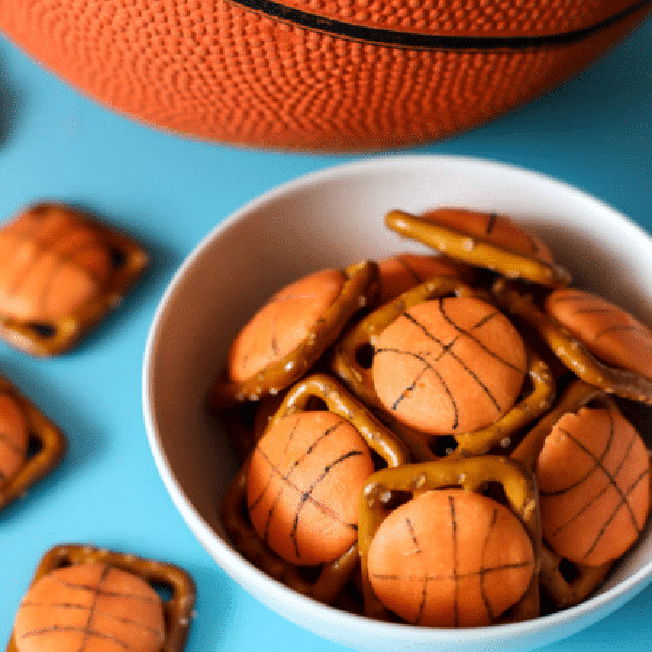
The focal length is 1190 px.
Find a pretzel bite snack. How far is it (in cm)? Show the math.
Location: (309, 487)
Edge pixels: (280, 580), (338, 383)
Size in pixels = sqrt((338 - 280)**2 + (580 - 383)**2) = 205 px
Physical size ~ 3.4 cm
Depth = focal length * physical size / size in pixels = 1190 * 3.4 / 205 = 19.7 cm
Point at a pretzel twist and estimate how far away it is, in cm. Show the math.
Location: (477, 251)
Edge pixels: (386, 218), (570, 281)
Size in pixels = sqrt((570 - 386)**2 + (281 - 218)**2) = 194 px
Physical size ~ 3.3 cm
Depth = focal length * physical size / size in pixels = 1190 * 3.3 / 194 = 20.2 cm
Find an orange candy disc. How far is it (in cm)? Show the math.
Location: (451, 559)
Edge pixels: (368, 564), (533, 555)
Size in pixels = sqrt((533 - 368)**2 + (564 - 555)**2) = 165 px
Physical size ~ 2.5 cm
Depth = focal length * physical size / size in pixels = 1190 * 2.5 / 165 = 18.0 cm
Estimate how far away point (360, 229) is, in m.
0.244
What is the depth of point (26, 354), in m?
0.268
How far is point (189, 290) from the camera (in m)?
0.221
